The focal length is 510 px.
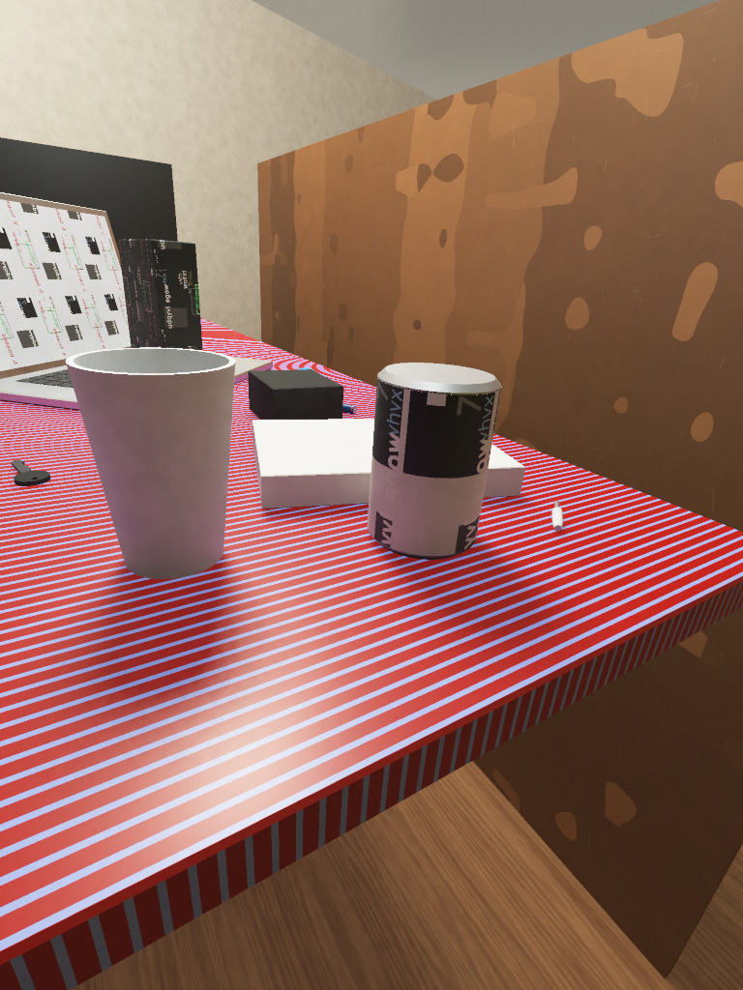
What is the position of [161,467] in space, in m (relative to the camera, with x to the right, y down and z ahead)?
(-0.103, -0.013, 0.248)

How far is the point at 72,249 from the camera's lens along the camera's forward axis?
0.753 m

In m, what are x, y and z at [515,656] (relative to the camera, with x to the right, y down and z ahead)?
(0.068, 0.077, 0.241)

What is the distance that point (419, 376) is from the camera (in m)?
0.288

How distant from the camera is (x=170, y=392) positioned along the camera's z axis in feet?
0.764

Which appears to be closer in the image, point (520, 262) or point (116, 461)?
point (116, 461)

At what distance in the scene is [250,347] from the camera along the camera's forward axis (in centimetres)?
106.7

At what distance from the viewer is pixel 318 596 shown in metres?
0.275

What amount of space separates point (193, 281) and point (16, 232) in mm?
424

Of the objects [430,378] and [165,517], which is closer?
[165,517]

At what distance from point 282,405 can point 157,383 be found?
30.7 centimetres

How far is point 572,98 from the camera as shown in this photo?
753 millimetres

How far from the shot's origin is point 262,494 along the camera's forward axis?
36.4cm

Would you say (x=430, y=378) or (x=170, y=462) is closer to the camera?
(x=170, y=462)

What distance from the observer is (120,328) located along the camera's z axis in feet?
2.754

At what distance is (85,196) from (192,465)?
5.590 ft

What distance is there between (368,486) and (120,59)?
11.174 ft
